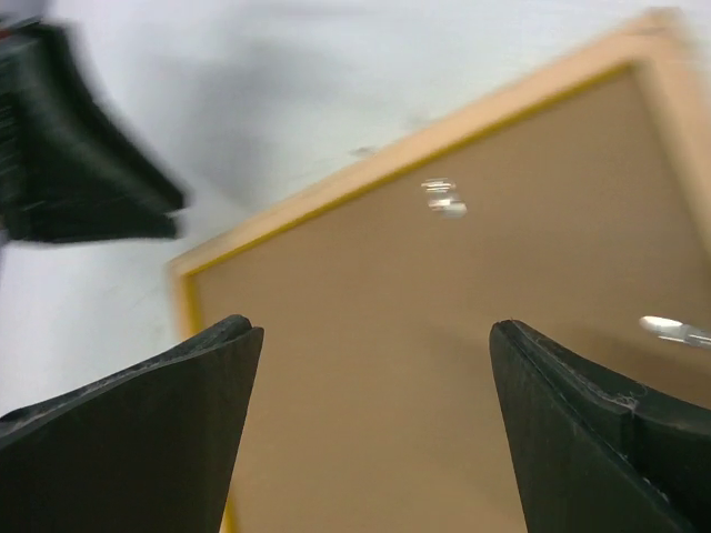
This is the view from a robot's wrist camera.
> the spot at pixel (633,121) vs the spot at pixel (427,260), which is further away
the spot at pixel (427,260)
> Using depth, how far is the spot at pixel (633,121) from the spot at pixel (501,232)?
about 7.4cm
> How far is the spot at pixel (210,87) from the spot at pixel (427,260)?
about 23.3cm
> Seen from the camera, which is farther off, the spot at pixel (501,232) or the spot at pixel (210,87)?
the spot at pixel (210,87)
